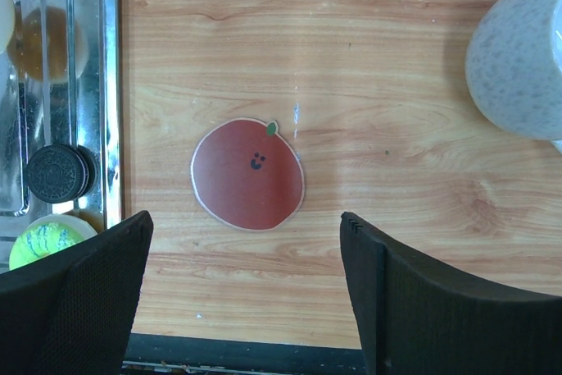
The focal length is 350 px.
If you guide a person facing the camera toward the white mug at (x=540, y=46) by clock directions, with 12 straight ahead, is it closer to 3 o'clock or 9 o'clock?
9 o'clock.
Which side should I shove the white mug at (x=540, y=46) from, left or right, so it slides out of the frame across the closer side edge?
Left.
